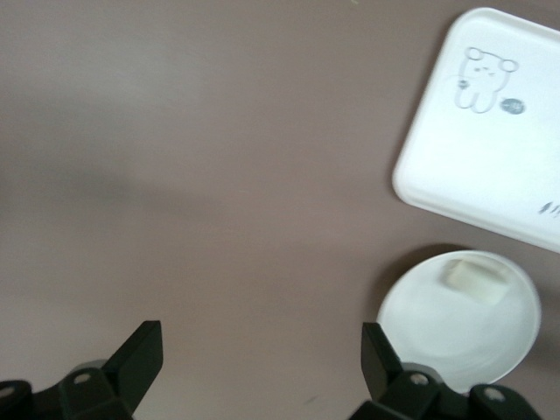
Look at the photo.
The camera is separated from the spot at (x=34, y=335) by 0.469m.
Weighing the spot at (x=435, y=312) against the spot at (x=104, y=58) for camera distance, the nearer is the spot at (x=104, y=58).
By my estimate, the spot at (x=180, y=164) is 0.410m from the camera.
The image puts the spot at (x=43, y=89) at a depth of 0.393m.
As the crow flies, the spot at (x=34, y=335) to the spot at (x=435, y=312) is 0.550m.
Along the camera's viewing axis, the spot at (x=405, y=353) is 0.457m out.
